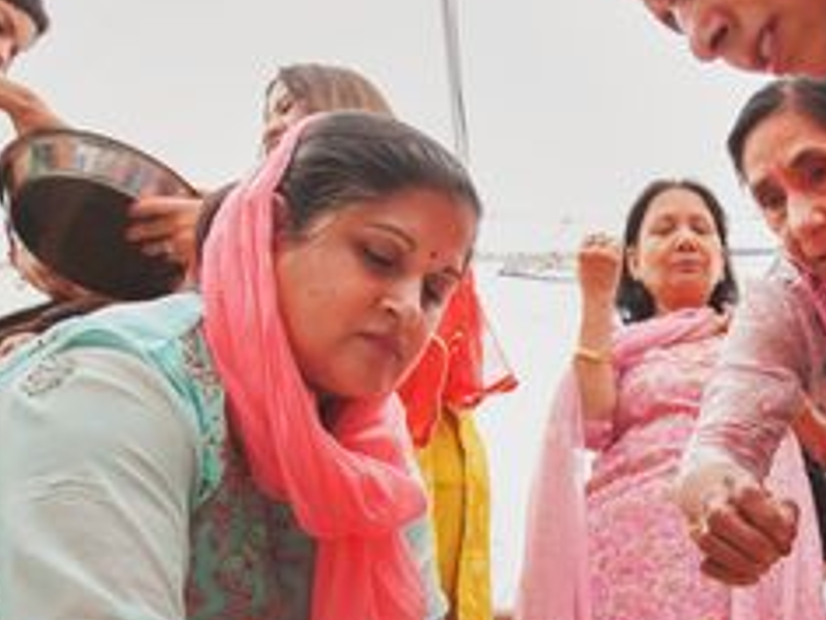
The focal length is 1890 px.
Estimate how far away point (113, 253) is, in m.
1.903
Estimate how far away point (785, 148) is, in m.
1.882
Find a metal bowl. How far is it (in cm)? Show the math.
Location: (85, 208)
Edge pixels: (12, 141), (176, 285)
Apparent span = sqrt((176 - 12)**2 + (285 - 141)**2) = 218 px
Real span ~ 21.2 cm
Depth = focal length * real span / apparent span = 1890 * 21.2 / 218 = 183.8 cm
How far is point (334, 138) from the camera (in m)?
1.546
